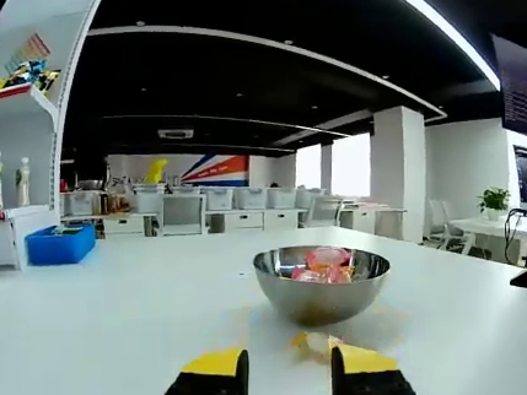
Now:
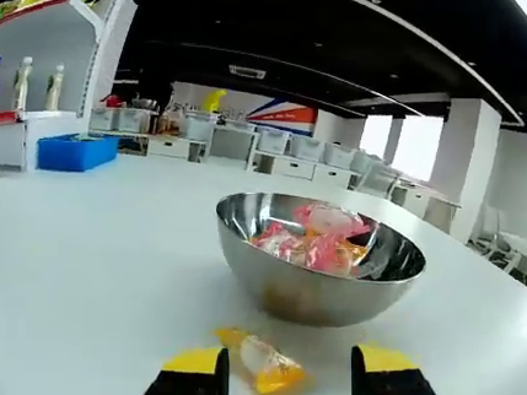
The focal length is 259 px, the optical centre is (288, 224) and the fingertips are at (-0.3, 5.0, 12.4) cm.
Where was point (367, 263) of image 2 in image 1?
[355, 274]
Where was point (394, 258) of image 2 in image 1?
[370, 267]
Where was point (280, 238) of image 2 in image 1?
[307, 273]
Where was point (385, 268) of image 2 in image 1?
[368, 273]
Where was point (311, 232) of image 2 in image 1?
[319, 266]
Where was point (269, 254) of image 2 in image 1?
[306, 282]
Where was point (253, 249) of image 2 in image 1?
[292, 282]
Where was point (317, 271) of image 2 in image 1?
[336, 283]
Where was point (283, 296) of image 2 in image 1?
[318, 305]
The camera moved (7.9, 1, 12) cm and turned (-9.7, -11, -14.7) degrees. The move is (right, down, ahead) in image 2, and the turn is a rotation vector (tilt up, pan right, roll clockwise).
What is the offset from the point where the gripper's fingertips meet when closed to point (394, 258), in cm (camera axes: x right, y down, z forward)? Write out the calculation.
In image 1: (370, 267)
Lens distortion: too large to triangulate
Depth ≈ 25.5 cm
Right of the camera ≈ 11.2 cm
Down from the camera ≈ 3.5 cm
Offset = (right, down, depth) - fingertips = (11.2, 3.5, 25.5) - (-0.3, 5.0, 12.4) = (11.5, -1.5, 13.1) cm
Between the fingers? no
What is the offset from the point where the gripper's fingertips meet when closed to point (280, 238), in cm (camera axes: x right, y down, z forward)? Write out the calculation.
In image 1: (307, 273)
Lens distortion: small
Corrected for the turn = (307, 273) rotated by (9.7, 11, 14.7) degrees = (349, 239)
Disparity in x = 349 - 280 = 69 px
Pixels from centre = 349 - 288 = 61 px
Depth = (focal length * move right - pixels from centre * move ahead) / disparity = (259 * 7.9 - 61 * 12) / 69 = (2046.1 - 732) / 69 = 1314.1 / 69 = 19.0 cm
Right of the camera = (x - centre x) * depth / focal length = (280 - 288) * 19.0 / 259 = -0.6 cm
Down from the camera = (y - centre y) * depth / focal length = (238 - 224) * 19.0 / 259 = 1.0 cm
Offset = (right, down, depth) - fingertips = (-0.6, 1.0, 19.0) - (-0.3, 5.0, 12.4) = (-0.3, -4.0, 6.6) cm
Between the fingers? no
